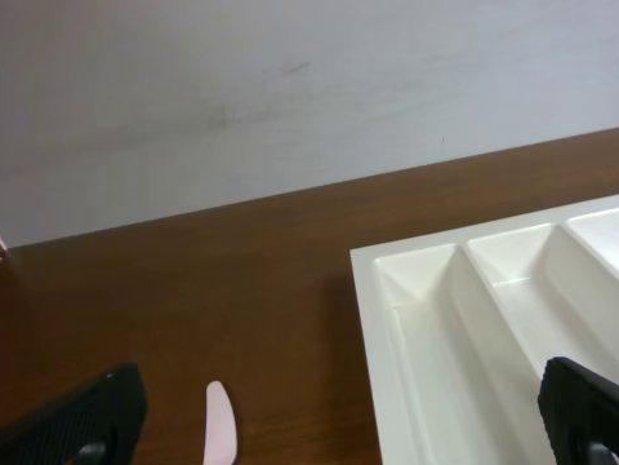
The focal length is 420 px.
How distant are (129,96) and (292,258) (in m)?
0.320

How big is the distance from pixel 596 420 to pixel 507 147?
582 millimetres

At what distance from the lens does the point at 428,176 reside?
0.568 meters

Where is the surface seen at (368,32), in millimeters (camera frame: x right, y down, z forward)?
(74, -251, 521)

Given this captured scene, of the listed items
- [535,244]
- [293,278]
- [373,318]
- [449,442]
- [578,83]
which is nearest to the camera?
[449,442]

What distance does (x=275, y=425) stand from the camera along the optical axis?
0.950 feet

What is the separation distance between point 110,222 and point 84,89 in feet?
0.639

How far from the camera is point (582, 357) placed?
267mm

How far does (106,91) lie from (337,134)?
309 millimetres

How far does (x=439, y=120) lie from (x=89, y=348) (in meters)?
0.495

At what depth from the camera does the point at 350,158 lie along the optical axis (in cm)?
59.9

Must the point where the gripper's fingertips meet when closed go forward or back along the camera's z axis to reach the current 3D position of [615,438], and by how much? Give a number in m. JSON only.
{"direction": "back", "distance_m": 0.029}

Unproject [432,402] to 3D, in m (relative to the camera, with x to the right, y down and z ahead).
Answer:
(0.082, 0.112, 0.270)

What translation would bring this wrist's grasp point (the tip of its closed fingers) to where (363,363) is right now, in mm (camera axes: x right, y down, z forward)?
(34, 66, 221)

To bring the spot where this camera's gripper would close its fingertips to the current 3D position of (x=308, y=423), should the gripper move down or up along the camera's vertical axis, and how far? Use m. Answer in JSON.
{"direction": "down", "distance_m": 0.095}

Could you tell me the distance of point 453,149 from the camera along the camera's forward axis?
23.02 inches

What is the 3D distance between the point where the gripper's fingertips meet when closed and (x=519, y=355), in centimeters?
19.3

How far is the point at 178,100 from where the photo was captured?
1.881ft

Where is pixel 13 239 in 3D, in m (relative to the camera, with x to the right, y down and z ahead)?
(-0.457, 0.011, 0.687)

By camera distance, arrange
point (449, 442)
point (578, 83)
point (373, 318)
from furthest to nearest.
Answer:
point (578, 83), point (373, 318), point (449, 442)

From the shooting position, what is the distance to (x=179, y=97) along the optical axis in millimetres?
571

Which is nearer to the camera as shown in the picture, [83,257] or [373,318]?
[373,318]

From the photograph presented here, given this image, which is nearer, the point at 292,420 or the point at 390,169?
the point at 292,420

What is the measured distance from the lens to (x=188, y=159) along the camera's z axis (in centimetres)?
61.1

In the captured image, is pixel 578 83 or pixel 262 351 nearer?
pixel 262 351

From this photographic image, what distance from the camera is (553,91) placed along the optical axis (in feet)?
1.767

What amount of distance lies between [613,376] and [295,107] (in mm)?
463
